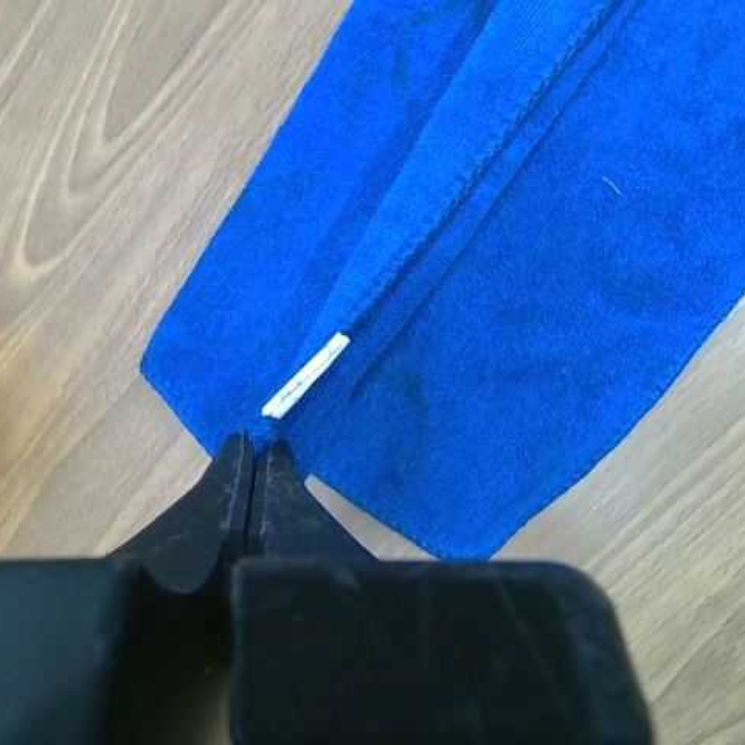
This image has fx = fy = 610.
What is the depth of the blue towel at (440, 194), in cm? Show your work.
True size ≈ 14.8 cm
Opposite edges: (295, 107), (696, 349)
Apparent size = √((696 - 295)² + (349 - 107)²) = 468 px
Distance = focal length × true size / apparent size = 610 × 14.8 / 468 = 19.3 cm
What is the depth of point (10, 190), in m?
0.234
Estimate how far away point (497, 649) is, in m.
0.031
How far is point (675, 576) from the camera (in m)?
0.194
